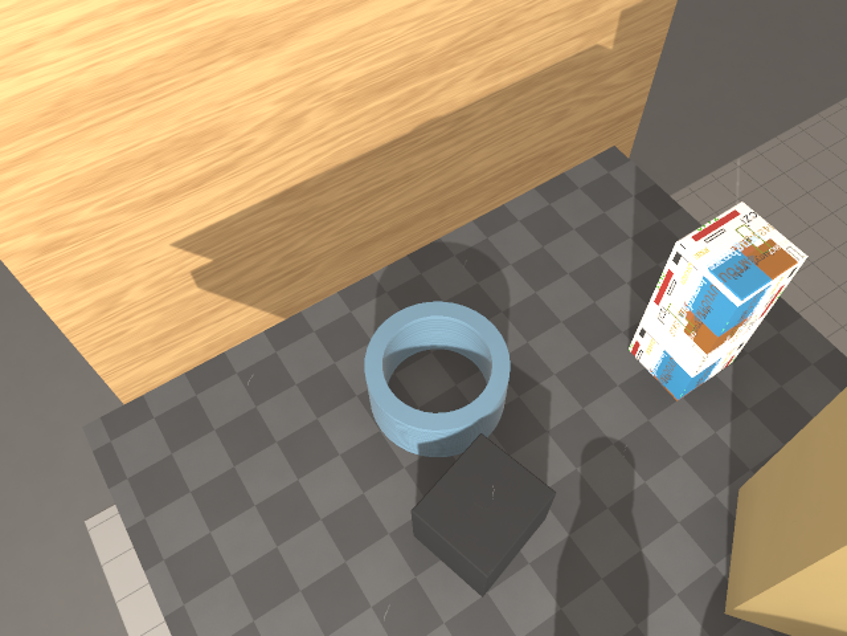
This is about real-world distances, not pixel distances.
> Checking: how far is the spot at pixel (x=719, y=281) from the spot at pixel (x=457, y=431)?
about 19 cm
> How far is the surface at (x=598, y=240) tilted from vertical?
about 90°
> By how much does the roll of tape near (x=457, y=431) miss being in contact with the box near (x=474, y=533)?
about 1 cm
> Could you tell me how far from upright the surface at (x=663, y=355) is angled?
about 0°
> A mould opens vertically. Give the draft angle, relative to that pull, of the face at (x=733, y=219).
about 90°
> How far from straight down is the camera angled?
about 32°
